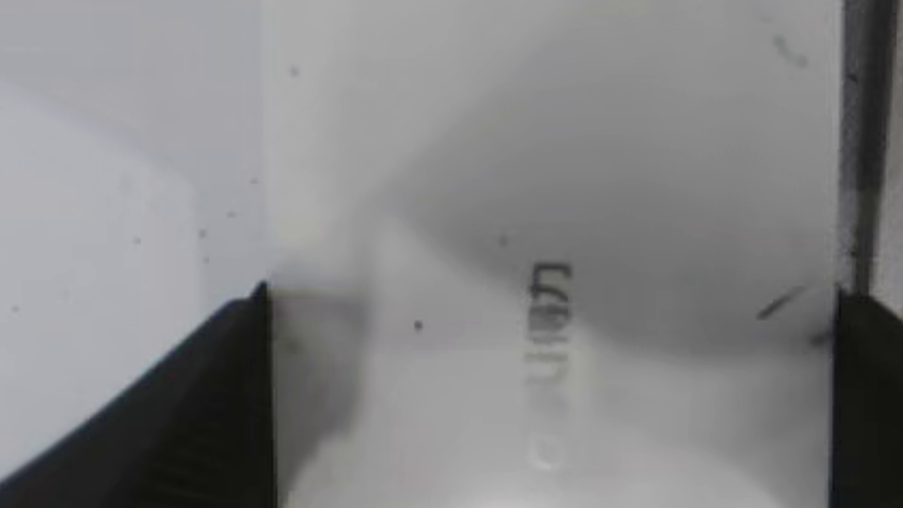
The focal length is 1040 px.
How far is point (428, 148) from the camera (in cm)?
10.8
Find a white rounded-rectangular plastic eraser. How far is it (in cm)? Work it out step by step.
Location: (551, 97)
Endpoints: (270, 217), (835, 217)
Apparent size = 835 − 270 = 565 px
Real size ≈ 5.9 cm
Depth = focal length × real size ÷ apparent size = 1040 × 5.9 ÷ 565 = 10.9 cm
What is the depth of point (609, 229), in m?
0.11
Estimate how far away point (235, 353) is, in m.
0.10
